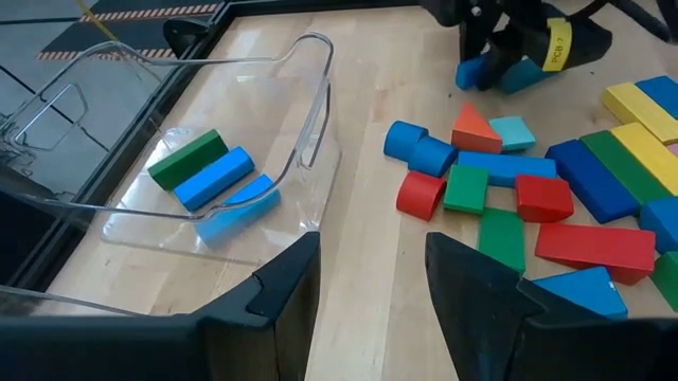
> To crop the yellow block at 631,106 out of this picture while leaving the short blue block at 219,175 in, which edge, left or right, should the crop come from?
Right
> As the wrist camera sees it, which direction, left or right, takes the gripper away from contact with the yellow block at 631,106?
Left
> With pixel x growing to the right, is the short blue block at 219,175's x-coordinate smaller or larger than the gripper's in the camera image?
Smaller
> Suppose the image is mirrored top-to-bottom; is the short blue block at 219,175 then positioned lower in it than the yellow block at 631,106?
No
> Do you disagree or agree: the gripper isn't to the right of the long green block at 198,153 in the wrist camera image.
Disagree
